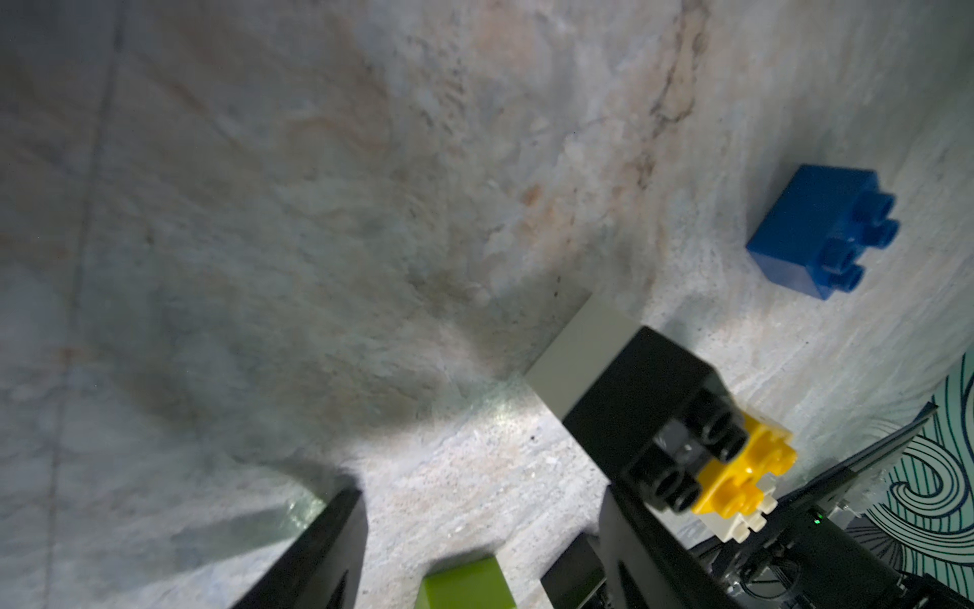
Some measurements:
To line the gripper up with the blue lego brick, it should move 11.0 centimetres to the right and 6.4 centimetres up.
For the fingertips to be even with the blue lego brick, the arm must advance 4.6 centimetres.
